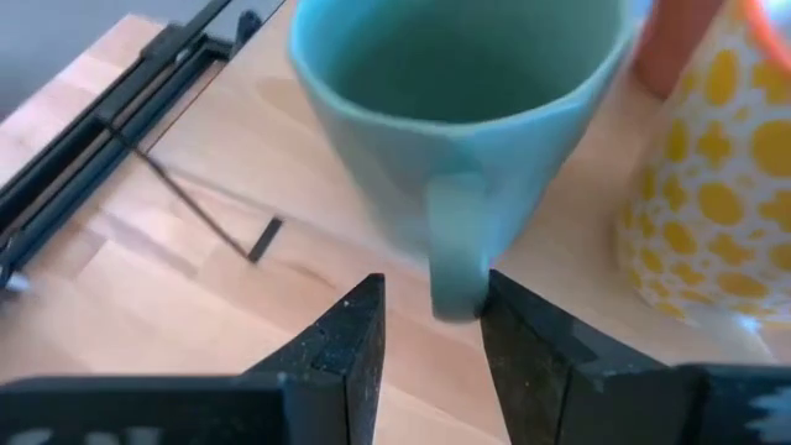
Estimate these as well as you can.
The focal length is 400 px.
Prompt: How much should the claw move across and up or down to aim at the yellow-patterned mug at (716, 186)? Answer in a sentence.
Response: Slide 7cm right and 3cm up.

